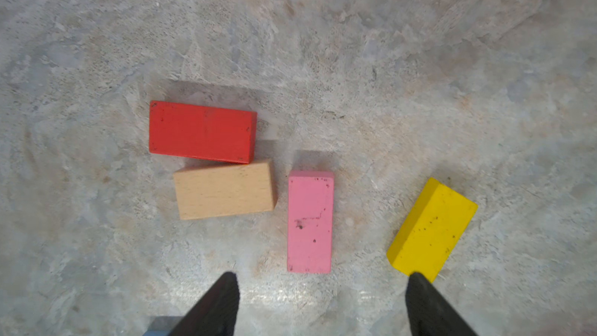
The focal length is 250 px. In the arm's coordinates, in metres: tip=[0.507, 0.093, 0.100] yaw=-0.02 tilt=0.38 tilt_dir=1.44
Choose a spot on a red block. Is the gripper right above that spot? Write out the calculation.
Red block: at (193, 131)
Spot straight below the gripper: (322, 217)
Offset right in the picture ~ -0.078 m
Offset up in the picture ~ 0.051 m
Picture right, in the arm's axes = (cos(yaw), sin(yaw)) = (cos(-0.02), sin(-0.02)) = (1.000, -0.020)
Picture up, in the arm's axes = (-sin(yaw), cos(yaw)) = (0.020, 1.000)
Move = offset right * picture right + offset up * picture up = -0.078 * (1.000, -0.020) + 0.051 * (0.020, 1.000) = (-0.077, 0.053) m
Target = tip + move = (0.507, 0.093) + (-0.077, 0.053) = (0.430, 0.146) m
Length of the move = sqrt((-0.077)**2 + 0.053**2) = 0.093 m
Lined up (within 0.02 m)? 0.093 >= 0.02, so no
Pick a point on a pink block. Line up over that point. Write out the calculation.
Pink block: at (309, 185)
Spot straight below the gripper: (322, 217)
Offset right in the picture ~ -0.008 m
Offset up in the picture ~ 0.020 m
Picture right, in the arm's axes = (cos(yaw), sin(yaw)) = (cos(-0.02), sin(-0.02)) = (1.000, -0.020)
Picture up, in the arm's axes = (-sin(yaw), cos(yaw)) = (0.020, 1.000)
Move = offset right * picture right + offset up * picture up = -0.008 * (1.000, -0.020) + 0.020 * (0.020, 1.000) = (-0.008, 0.020) m
Target = tip + move = (0.507, 0.093) + (-0.008, 0.020) = (0.499, 0.113) m
Length of the move = sqrt((-0.008)**2 + 0.020**2) = 0.022 m
Already lined up (within 0.02 m)? 0.022 >= 0.02, so no
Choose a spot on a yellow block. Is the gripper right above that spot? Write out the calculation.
Yellow block: at (440, 216)
Spot straight below the gripper: (322, 217)
Offset right in the picture ~ 0.076 m
Offset up in the picture ~ 0.001 m
Picture right, in the arm's axes = (cos(yaw), sin(yaw)) = (cos(-0.02), sin(-0.02)) = (1.000, -0.020)
Picture up, in the arm's axes = (-sin(yaw), cos(yaw)) = (0.020, 1.000)
Move = offset right * picture right + offset up * picture up = 0.076 * (1.000, -0.020) + 0.001 * (0.020, 1.000) = (0.076, -0.001) m
Target = tip + move = (0.507, 0.093) + (0.076, -0.001) = (0.583, 0.092) m
Length of the move = sqrt(0.076**2 + (-0.001)**2) = 0.076 m
Lined up (within 0.02 m)? 0.076 >= 0.02, so no
